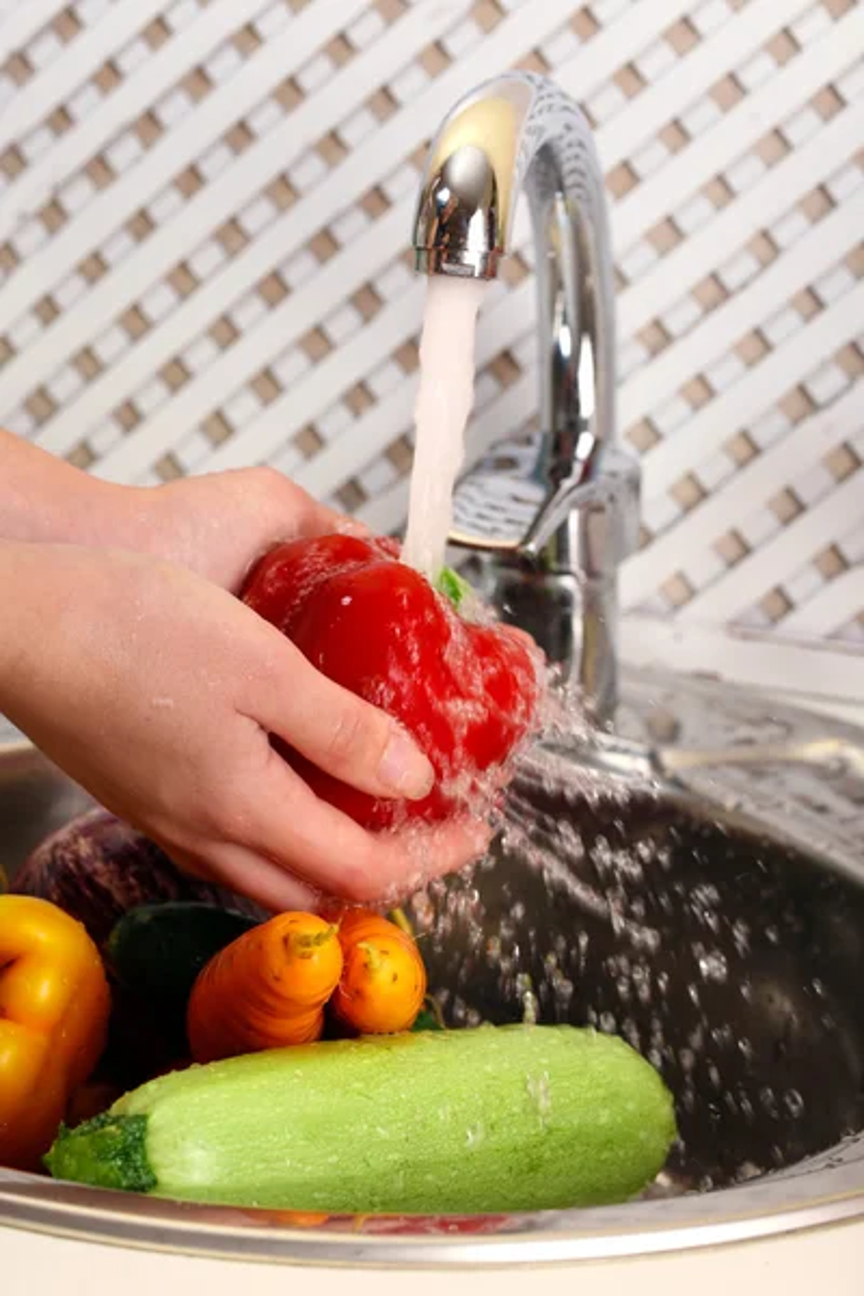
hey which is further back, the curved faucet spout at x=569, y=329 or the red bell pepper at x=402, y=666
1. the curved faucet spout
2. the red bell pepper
1
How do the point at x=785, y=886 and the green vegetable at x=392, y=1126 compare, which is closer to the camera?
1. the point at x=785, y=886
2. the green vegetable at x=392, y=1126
2
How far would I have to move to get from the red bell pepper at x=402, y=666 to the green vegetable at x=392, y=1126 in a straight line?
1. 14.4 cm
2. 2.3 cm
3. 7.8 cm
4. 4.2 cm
1
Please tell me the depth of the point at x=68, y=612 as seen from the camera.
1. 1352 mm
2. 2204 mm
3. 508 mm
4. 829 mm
4
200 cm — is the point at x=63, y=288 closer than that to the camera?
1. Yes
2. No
1
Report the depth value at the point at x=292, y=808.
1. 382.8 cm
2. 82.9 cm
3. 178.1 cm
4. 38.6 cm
2
